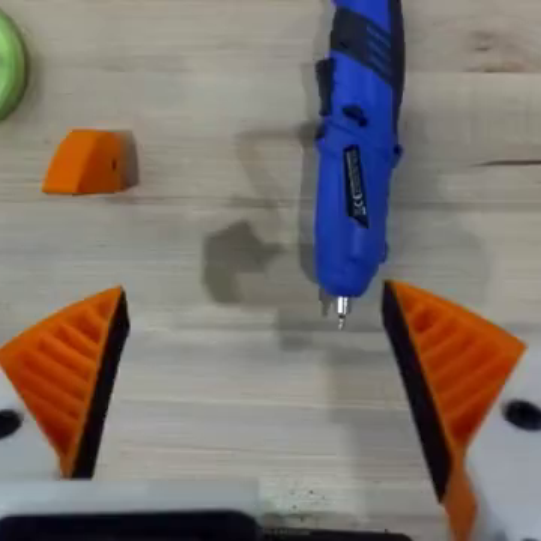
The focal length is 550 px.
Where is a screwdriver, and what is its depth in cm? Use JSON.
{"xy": [356, 143], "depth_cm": 33.3}
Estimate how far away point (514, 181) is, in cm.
37.2
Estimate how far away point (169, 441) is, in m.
0.418
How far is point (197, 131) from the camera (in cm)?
37.8
